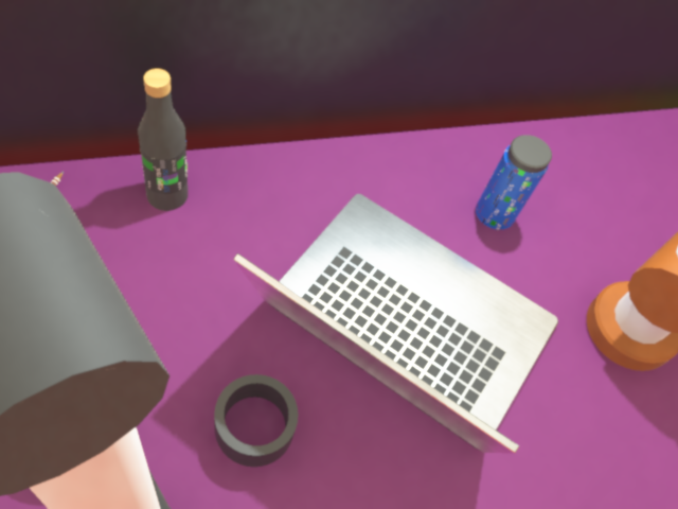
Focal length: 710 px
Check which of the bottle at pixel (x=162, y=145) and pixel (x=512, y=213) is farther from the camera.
I think pixel (x=512, y=213).

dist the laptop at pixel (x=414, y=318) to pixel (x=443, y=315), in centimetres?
Straight line: 4.1 centimeters.

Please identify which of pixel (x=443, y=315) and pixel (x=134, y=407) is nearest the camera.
Pixel (x=134, y=407) is closer.

